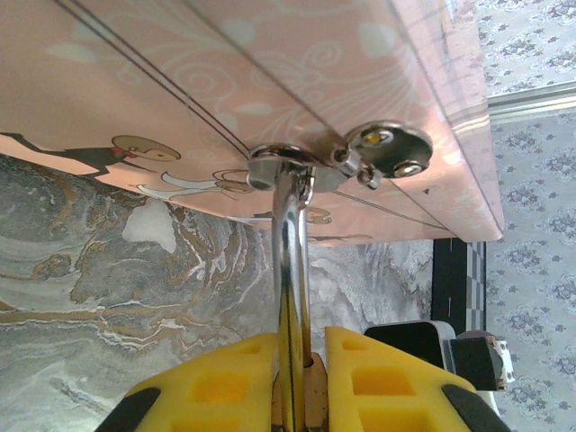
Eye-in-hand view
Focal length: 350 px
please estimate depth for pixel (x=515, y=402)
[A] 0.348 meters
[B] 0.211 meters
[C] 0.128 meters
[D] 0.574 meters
D
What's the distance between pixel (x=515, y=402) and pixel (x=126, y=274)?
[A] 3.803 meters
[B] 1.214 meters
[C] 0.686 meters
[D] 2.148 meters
C
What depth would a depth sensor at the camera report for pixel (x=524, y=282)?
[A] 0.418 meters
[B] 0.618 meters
B
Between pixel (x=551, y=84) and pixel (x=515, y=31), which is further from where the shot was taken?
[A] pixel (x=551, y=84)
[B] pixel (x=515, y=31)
A
